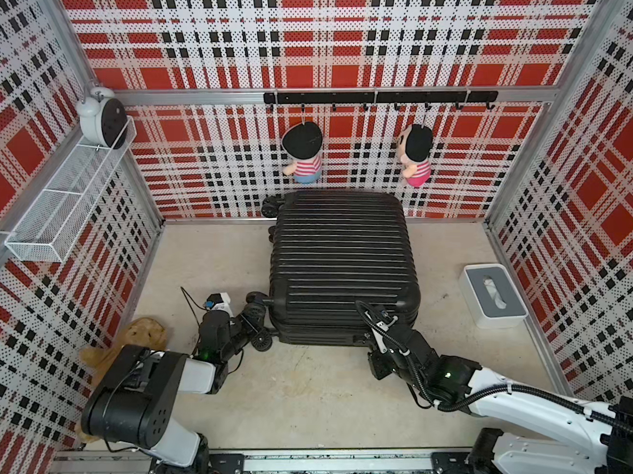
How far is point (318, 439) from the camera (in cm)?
80.4
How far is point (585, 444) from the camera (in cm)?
44.7
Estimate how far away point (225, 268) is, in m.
1.107
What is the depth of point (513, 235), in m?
1.160
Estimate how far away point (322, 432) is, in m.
0.809
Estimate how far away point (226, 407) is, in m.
0.841
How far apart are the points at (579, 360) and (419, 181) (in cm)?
61.4
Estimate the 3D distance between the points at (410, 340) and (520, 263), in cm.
73.5
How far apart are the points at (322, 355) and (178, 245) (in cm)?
61.6
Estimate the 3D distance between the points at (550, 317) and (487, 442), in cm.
50.0
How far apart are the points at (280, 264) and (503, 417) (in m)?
0.526
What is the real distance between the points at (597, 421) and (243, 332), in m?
0.648
